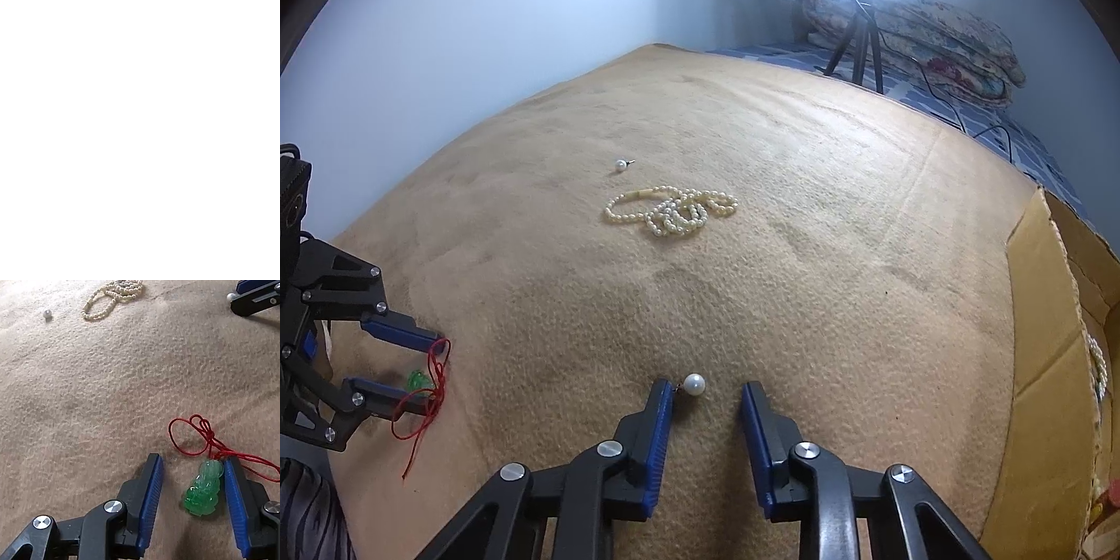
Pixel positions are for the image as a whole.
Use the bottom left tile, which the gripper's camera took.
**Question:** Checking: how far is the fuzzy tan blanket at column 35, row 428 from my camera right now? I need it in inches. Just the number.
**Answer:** 5.8

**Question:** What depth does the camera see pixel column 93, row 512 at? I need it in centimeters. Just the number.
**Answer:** 7.9

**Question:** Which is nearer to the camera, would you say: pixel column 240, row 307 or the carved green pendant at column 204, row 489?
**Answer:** carved green pendant at column 204, row 489

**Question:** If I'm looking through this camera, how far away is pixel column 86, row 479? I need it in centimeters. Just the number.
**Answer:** 12.7

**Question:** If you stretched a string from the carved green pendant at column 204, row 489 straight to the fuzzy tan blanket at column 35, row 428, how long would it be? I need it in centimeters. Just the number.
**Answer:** 11.0

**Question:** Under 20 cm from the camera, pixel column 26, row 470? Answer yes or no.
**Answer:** yes

